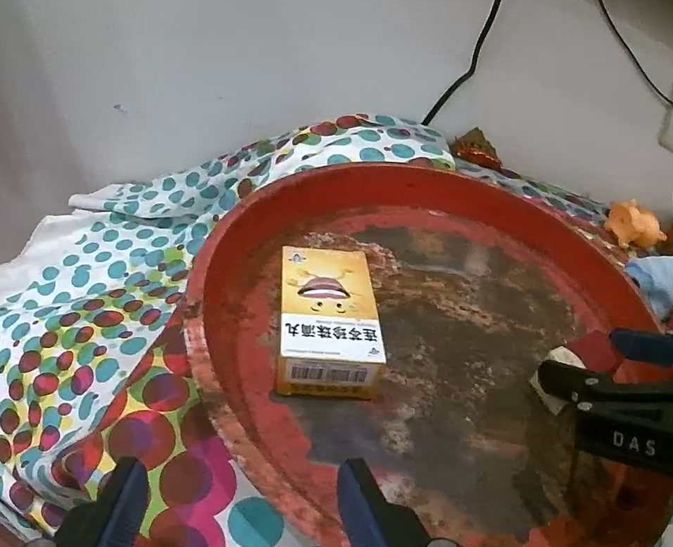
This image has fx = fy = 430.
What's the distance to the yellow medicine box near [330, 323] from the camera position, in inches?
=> Approximately 8.4in.
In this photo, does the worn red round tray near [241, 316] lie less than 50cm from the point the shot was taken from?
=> yes
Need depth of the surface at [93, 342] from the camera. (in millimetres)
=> Its depth is about 328mm.
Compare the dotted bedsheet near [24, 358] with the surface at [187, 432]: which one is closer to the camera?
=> The closer one is the surface at [187, 432].
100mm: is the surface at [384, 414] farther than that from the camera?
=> yes
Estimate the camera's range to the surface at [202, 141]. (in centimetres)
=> 58.7cm from the camera.
